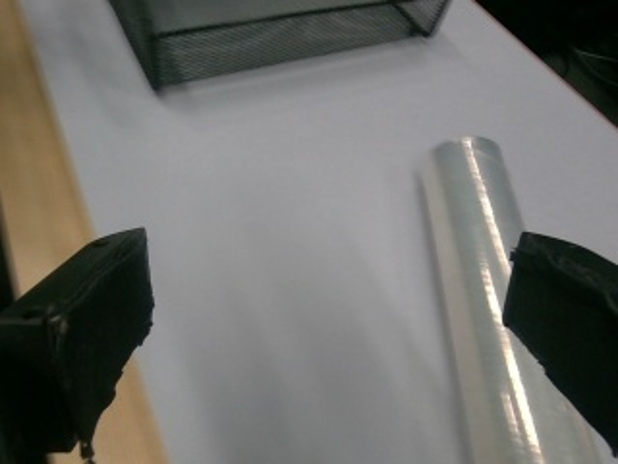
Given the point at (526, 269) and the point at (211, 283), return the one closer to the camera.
the point at (526, 269)
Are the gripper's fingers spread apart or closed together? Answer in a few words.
Spread apart
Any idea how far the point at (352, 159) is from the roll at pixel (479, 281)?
14.8 cm
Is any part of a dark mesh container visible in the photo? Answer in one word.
Yes
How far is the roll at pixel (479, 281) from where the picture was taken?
25.9 cm
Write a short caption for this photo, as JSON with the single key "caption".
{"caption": "A shiny roll lying on a pale tabletop near a dark mesh container, seen between two black gripper fingers"}
